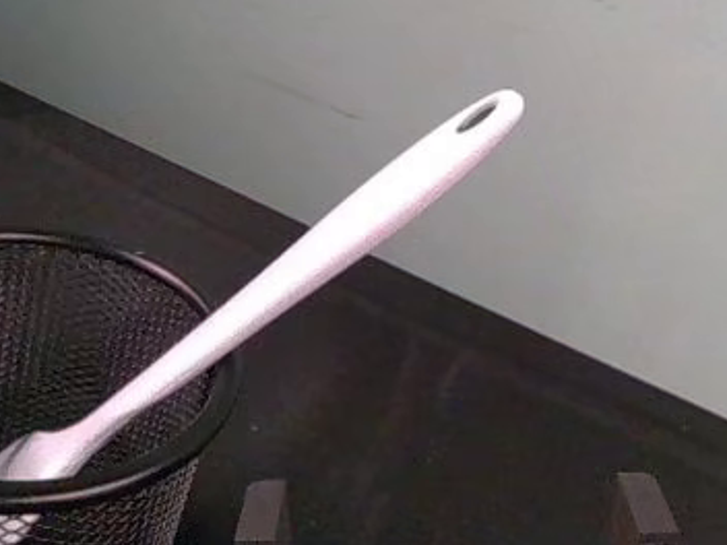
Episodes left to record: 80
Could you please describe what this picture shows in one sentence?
A white utensil with a hole near the end of its handle leans out of a black mesh container on a dark surface, with a plain grey area behind.
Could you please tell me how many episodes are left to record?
There are 80 episodes left to record.
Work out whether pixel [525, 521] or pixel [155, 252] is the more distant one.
Pixel [155, 252]
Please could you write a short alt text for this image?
A pale-handled utensil resting in a black wire mesh holder.
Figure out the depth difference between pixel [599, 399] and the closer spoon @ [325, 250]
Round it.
8 inches
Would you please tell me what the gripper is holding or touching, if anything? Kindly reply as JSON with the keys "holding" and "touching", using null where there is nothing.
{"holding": null, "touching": null}
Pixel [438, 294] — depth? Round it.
17 inches
